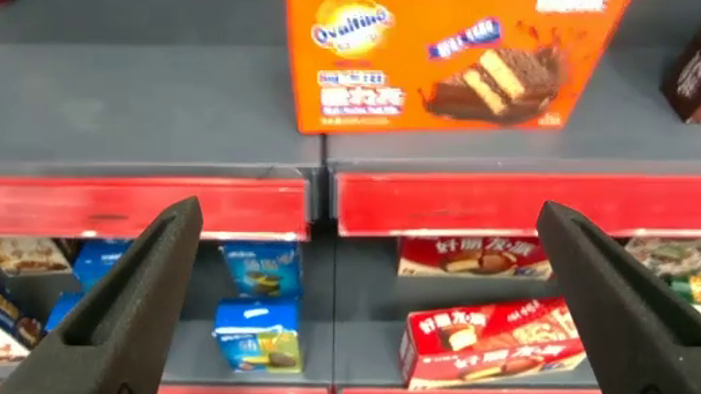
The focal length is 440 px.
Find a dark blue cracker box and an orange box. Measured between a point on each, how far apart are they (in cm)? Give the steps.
Dark blue cracker box: at (255, 332), depth ≈ 49.9 cm
Orange box: at (419, 55), depth ≈ 24.6 cm
Gap in the image plane ≈ 25.9 cm
Depth gap = 49.9 − 24.6 = 25.3 cm
Distance = √(gap in the image plane² + depth gap²) = √(25.9² + 25.3²) = 36.2 cm
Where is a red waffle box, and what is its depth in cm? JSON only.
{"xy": [471, 343], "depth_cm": 51.7}
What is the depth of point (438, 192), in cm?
27.2
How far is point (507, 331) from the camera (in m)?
0.526
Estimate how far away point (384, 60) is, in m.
0.247
